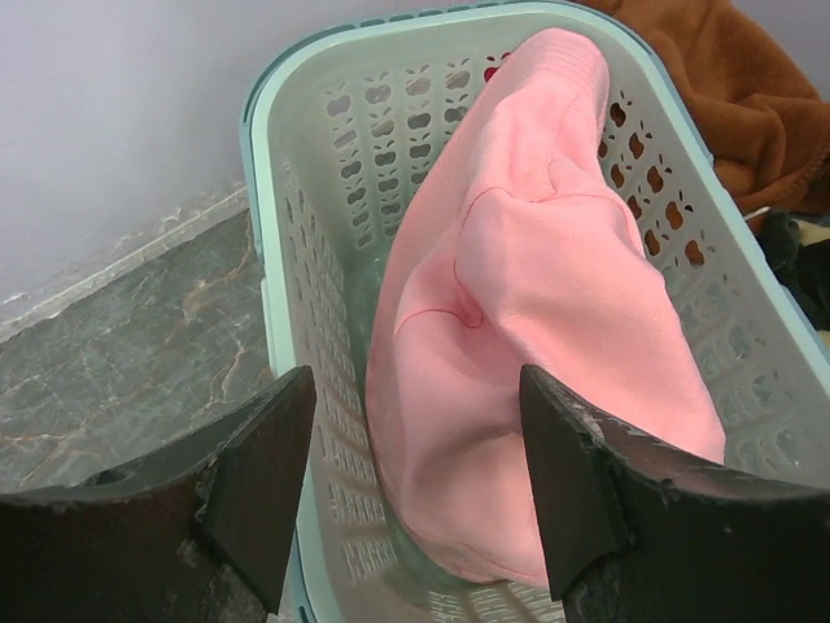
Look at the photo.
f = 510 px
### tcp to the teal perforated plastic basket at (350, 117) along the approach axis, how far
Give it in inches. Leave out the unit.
7.0

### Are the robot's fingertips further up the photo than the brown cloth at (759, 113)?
no

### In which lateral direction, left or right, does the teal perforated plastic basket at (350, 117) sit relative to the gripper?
left

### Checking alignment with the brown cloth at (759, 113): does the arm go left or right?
right

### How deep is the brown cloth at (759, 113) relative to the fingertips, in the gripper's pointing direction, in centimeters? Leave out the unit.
26.6

